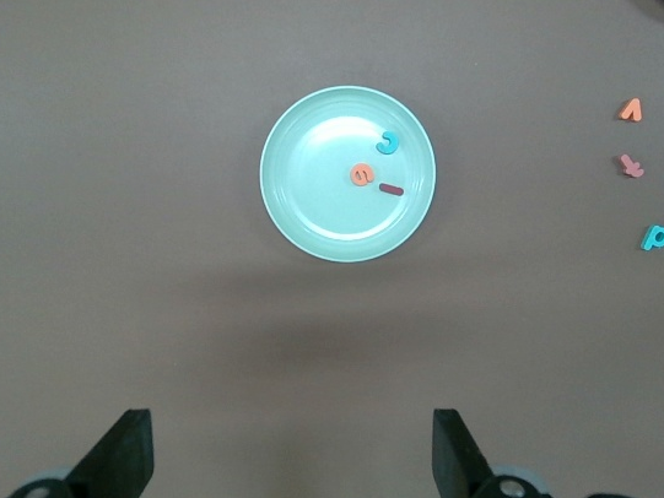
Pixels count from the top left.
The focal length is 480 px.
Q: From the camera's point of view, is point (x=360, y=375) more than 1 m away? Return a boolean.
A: false
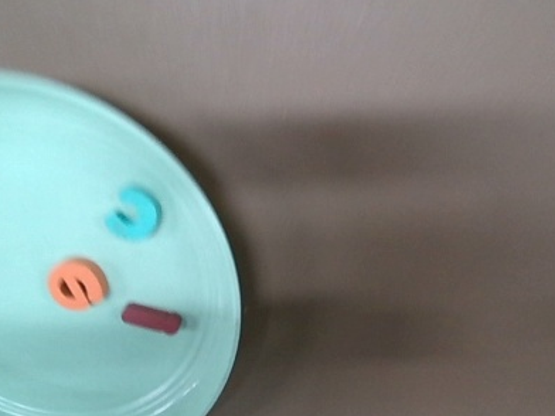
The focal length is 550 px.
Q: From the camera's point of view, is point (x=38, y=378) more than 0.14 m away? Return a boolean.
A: true
